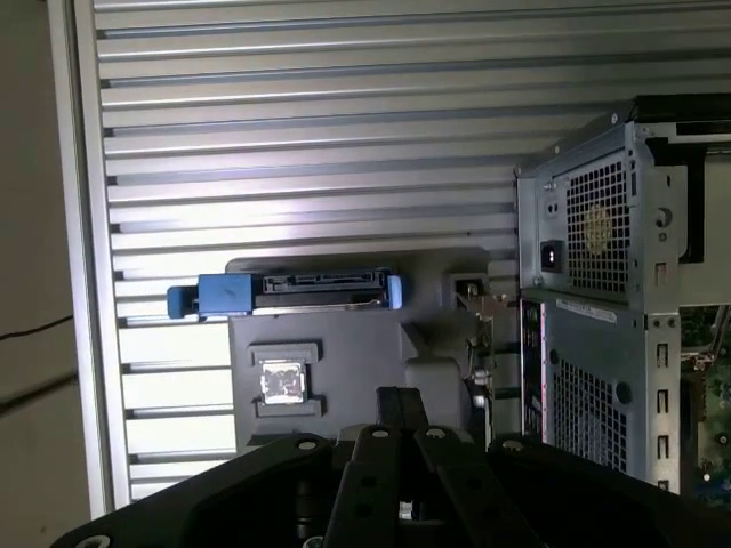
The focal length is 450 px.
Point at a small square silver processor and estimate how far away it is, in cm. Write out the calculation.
Location: (282, 376)
Edges: (260, 381), (305, 381)
Size in pixels = 305 - 260 = 45 px
Actual size ~ 3.6 cm
Distance from the camera = focal length * actual size / size in pixels = 450 * 3.6 / 45 = 36.0 cm
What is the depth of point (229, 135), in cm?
37.3
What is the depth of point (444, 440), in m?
0.113
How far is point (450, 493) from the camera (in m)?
0.085
